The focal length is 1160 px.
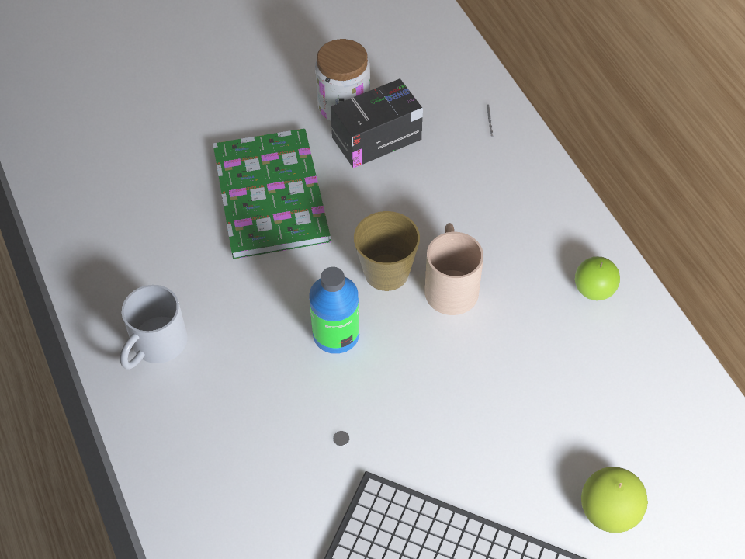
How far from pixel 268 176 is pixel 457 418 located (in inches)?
18.54

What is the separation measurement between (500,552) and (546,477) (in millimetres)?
124

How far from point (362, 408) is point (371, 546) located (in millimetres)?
194

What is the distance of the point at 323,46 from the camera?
1.72 meters

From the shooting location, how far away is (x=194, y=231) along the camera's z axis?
1670 mm

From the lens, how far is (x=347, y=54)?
5.624ft

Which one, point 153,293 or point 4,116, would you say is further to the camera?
point 4,116

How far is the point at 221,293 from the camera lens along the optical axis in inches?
63.37

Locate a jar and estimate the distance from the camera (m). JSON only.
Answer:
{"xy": [341, 73], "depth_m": 1.693}

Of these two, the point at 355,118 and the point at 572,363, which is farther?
the point at 355,118

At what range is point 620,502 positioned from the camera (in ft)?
4.46

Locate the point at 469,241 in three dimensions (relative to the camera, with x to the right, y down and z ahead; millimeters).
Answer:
(131, -52, 1553)

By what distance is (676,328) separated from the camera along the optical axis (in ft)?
5.16

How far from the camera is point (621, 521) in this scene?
136.2cm

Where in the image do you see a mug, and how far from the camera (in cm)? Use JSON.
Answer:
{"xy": [454, 262], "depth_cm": 160.8}

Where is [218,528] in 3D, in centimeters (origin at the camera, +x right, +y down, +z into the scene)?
(-18.9, 30.5, 141.8)

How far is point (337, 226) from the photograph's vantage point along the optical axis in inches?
65.88

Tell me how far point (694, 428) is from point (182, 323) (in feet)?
2.23

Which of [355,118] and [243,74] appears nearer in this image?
[355,118]
